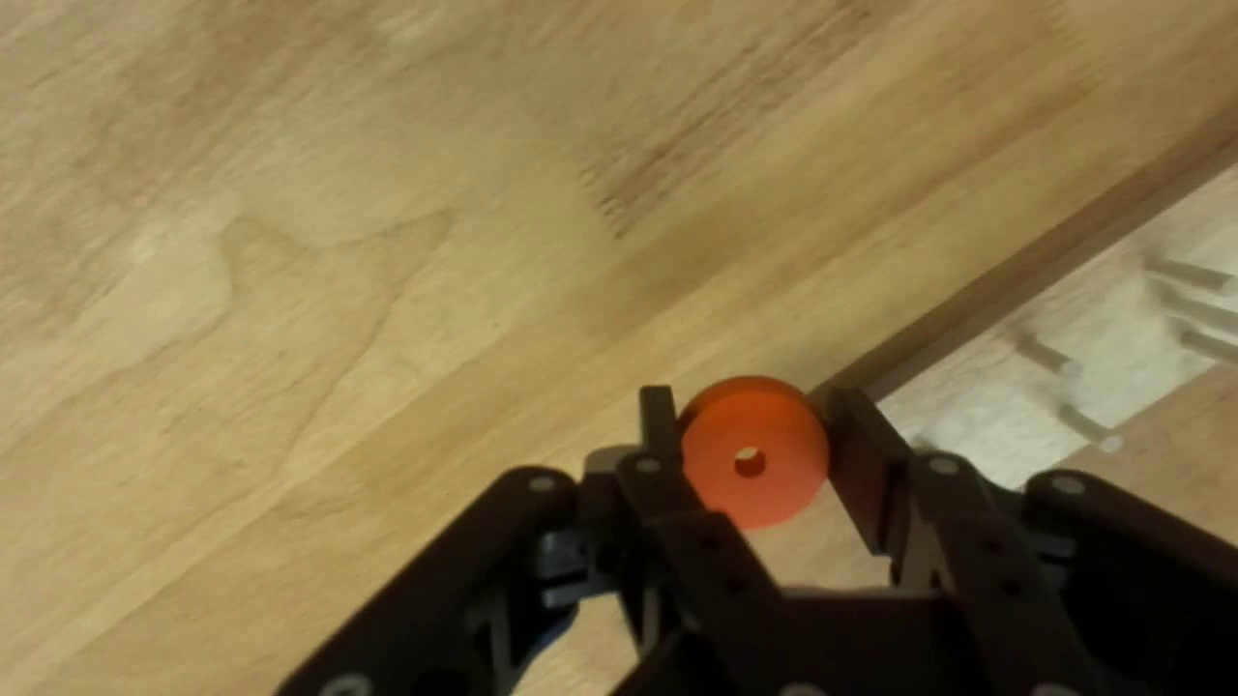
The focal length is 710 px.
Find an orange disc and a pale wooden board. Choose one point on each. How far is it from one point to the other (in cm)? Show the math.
Orange disc: at (754, 433), depth ≈ 15.9 cm
Pale wooden board: at (982, 399), depth ≈ 21.9 cm
Offset across the image ≈ 8.2 cm
Depth offset = 21.9 - 15.9 = 6.0 cm
Distance = √(offset across the image² + depth offset²) = √(8.2² + 6.0²) = 10.2 cm
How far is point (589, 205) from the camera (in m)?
0.204
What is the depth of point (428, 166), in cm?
19.8
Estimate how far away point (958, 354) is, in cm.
21.3
